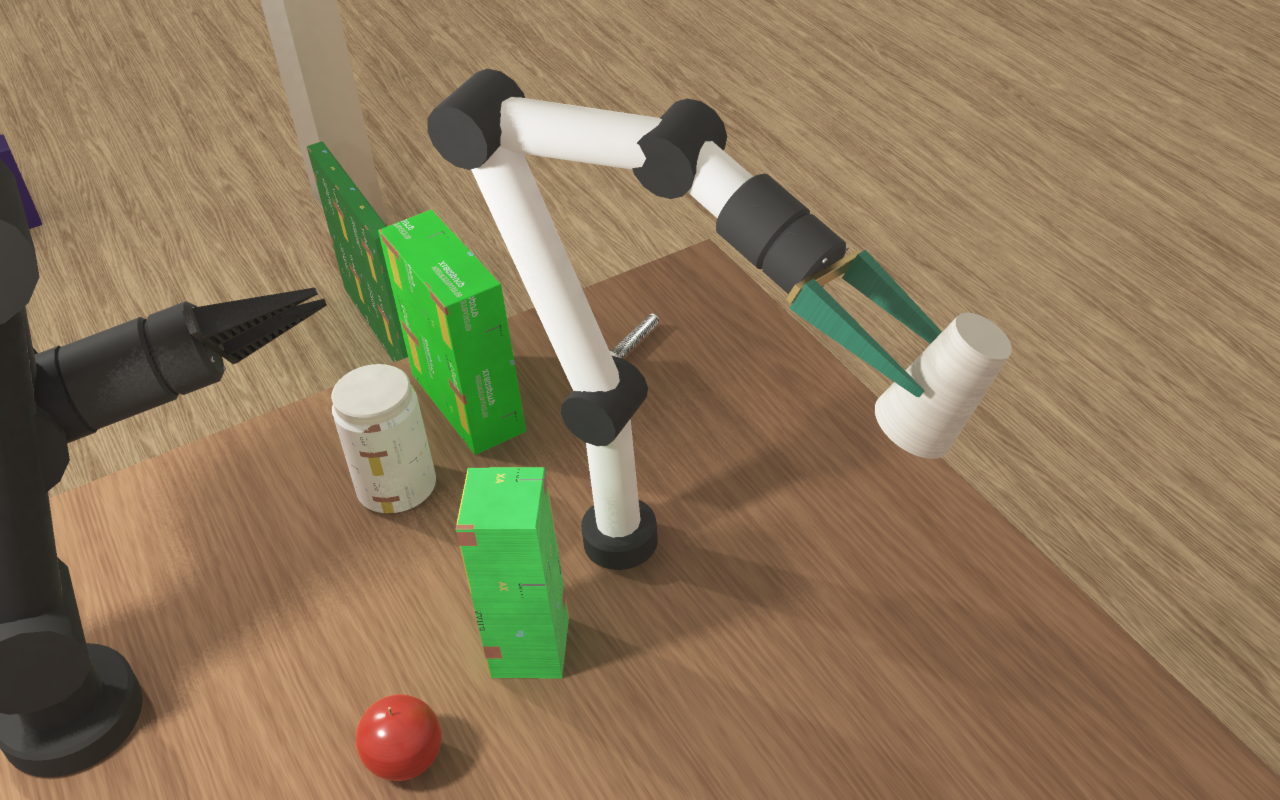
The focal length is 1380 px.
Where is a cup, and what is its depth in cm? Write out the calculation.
Location: (945, 386)
Edge pixels: (899, 446), (984, 318)
Size in the image = √((984 - 899)² + (446 - 318)²) = 154 px
Physical size ≈ 11.7 cm
Distance = focal length · physical size / size in the image = 1380 · 11.7 / 154 = 104.8 cm
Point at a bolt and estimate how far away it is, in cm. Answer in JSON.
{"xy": [635, 336], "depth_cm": 162.2}
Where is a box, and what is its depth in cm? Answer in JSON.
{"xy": [514, 571], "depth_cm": 118.9}
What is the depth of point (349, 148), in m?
3.10
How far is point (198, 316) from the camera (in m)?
1.08
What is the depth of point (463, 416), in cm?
149.3
